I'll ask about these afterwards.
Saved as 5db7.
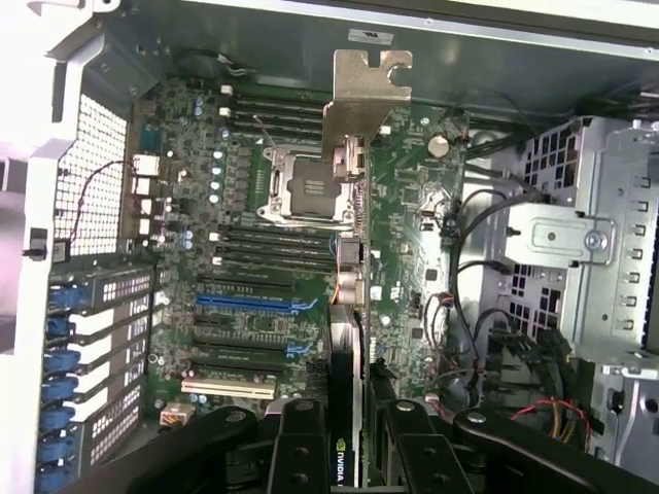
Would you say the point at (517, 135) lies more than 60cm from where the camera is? No.
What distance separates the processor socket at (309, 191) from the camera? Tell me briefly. The depth is 38.3cm.
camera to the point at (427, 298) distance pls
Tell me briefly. 39.3cm, roughly.
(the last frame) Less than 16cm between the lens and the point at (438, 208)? No.
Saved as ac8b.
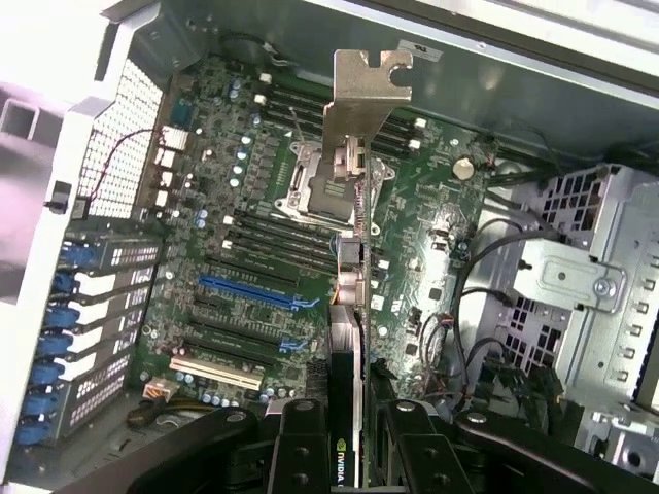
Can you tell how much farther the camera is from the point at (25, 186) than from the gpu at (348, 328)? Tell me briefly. Approximately 24.7cm.
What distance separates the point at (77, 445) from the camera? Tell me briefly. The point at (77, 445) sits about 28.9cm away.
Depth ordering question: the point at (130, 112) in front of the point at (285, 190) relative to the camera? Yes.
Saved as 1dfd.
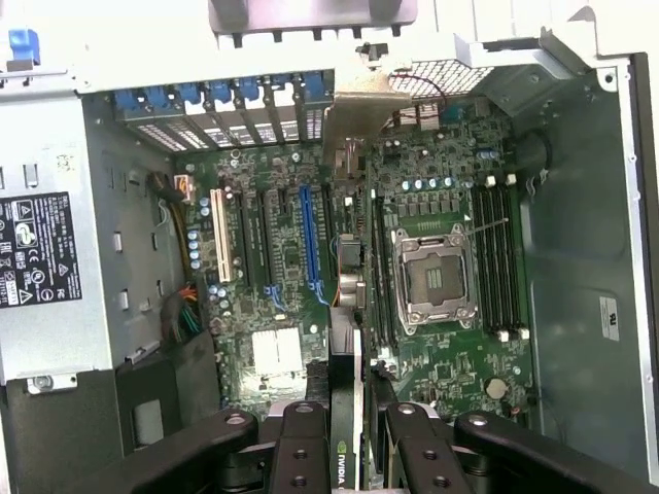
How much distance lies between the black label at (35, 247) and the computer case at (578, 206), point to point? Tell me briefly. Roughly 36.9cm.
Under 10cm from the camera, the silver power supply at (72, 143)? No.
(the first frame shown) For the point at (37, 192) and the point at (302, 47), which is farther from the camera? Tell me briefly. I'd go with the point at (302, 47).
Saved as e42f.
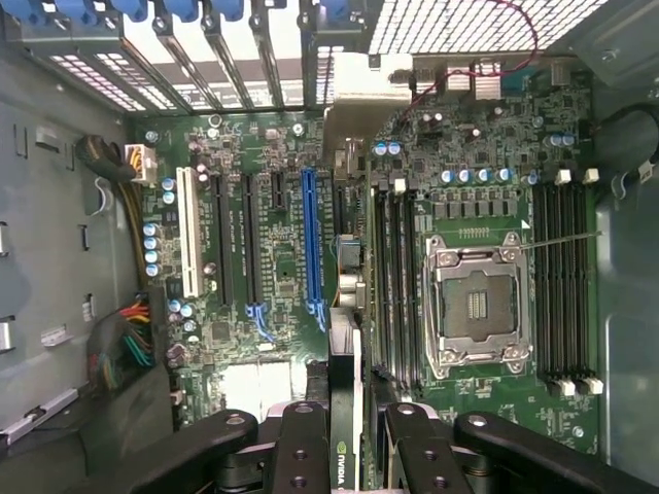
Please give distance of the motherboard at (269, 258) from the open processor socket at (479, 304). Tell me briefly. That's roughly 15.2cm.
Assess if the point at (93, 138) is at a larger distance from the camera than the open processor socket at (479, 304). No.
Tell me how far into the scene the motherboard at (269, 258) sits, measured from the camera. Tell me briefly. Depth: 28.2cm.
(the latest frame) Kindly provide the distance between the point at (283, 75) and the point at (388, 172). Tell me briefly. That's roughly 9.9cm.
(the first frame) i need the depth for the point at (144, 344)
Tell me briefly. That's 37.6cm.
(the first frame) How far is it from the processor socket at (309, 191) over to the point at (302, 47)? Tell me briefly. 12.9cm or so.
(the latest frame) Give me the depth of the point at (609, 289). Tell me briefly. 28.5cm from the camera.
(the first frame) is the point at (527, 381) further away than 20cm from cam Yes.
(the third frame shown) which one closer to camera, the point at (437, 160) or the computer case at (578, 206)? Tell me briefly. The closer one is the computer case at (578, 206).
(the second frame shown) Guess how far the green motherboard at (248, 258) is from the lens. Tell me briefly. It's about 38.4cm away.
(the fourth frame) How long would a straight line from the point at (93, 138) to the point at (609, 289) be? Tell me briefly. Straight line: 34.6cm.
